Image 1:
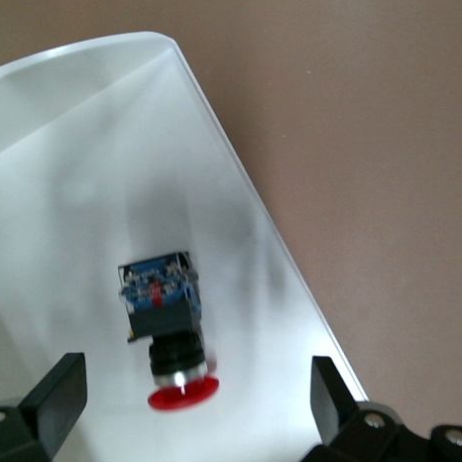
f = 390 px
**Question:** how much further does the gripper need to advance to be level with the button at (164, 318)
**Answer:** Around 3.1 centimeters.

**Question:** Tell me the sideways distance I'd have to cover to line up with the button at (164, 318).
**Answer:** Left by 2.1 centimeters.

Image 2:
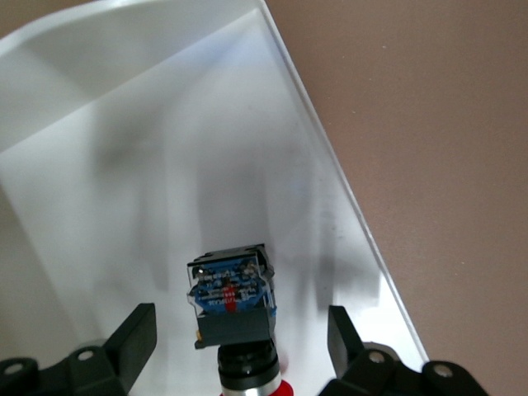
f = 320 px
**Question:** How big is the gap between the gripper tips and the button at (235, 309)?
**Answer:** Around 2.6 centimeters.

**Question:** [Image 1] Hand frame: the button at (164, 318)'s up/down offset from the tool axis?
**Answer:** Up by 0.9 centimeters.

